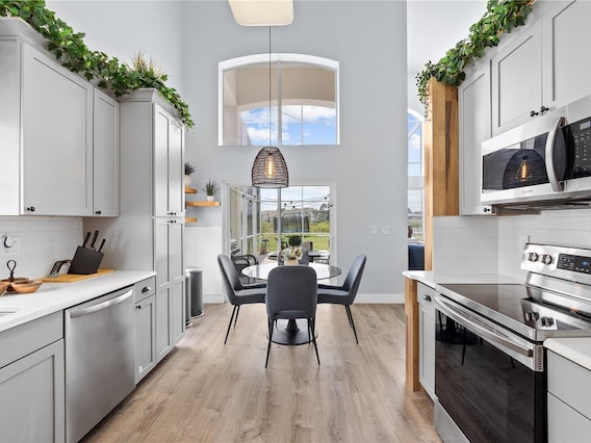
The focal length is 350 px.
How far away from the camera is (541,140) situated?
158 centimetres

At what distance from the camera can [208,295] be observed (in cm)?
531

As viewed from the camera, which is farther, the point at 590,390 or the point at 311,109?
the point at 311,109

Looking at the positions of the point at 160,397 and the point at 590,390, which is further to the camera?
the point at 160,397

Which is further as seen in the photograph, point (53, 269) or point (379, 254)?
point (379, 254)

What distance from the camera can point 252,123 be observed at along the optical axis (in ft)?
18.4

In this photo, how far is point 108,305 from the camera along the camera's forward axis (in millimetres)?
2162

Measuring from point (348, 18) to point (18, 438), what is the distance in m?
5.87

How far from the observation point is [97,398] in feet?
6.83

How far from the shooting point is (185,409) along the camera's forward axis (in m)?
2.38

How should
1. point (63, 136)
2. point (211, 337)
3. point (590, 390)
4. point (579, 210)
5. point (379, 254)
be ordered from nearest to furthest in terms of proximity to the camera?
point (590, 390) → point (579, 210) → point (63, 136) → point (211, 337) → point (379, 254)

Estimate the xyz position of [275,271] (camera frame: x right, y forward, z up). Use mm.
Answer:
(-168, 2935, -419)

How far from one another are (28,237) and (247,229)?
3503 millimetres

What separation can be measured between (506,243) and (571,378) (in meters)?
1.54

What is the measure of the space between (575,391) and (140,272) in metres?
2.68

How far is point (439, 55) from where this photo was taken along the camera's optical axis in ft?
18.0

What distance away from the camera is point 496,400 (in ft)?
4.67

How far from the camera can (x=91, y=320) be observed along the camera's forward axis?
203 cm

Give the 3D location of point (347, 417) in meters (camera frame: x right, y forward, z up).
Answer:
(0.33, 2.25, -1.25)

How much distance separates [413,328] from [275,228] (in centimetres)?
340

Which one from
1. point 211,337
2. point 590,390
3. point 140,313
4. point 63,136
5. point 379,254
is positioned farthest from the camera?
point 379,254

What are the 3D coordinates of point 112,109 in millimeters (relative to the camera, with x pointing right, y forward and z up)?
(-1431, 2792, 878)

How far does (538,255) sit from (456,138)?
983 mm
